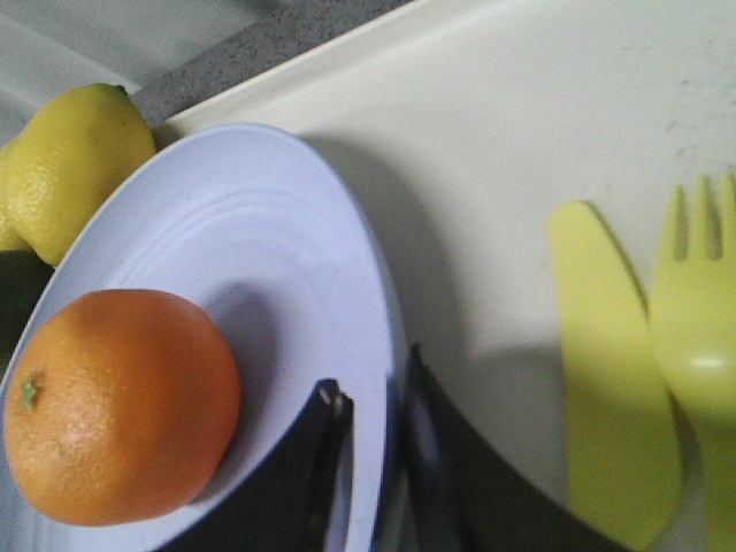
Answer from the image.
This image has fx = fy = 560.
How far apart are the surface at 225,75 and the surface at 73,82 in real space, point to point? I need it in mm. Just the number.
150
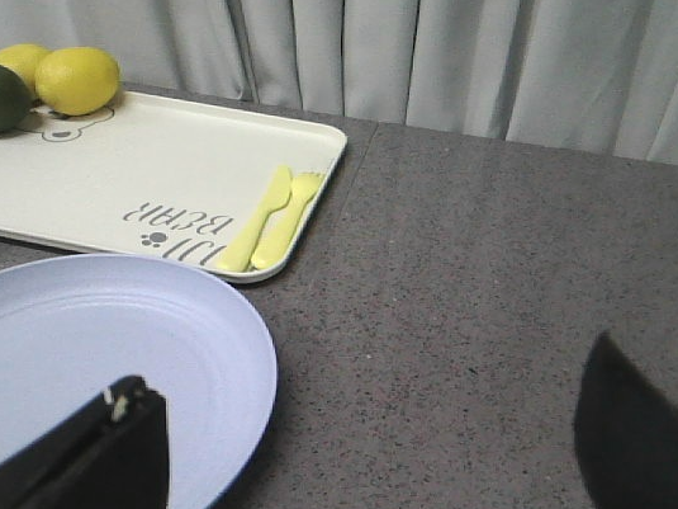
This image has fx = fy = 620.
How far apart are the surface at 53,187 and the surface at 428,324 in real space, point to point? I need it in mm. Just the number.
340
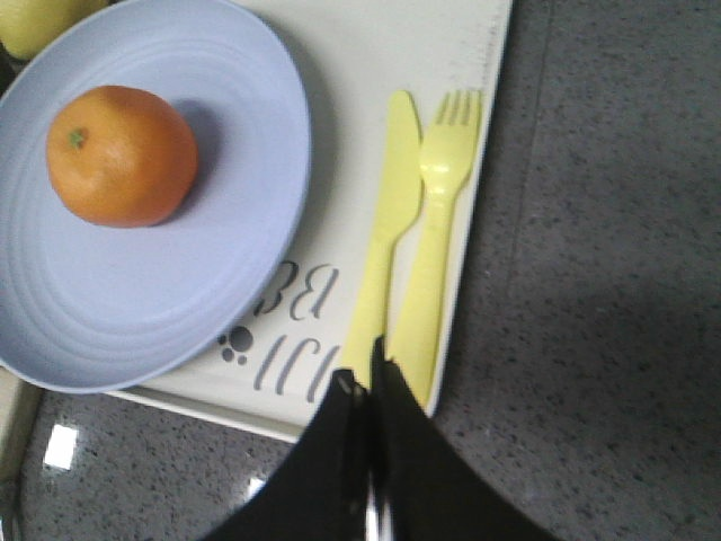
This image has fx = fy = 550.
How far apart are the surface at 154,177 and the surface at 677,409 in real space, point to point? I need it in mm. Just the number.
246
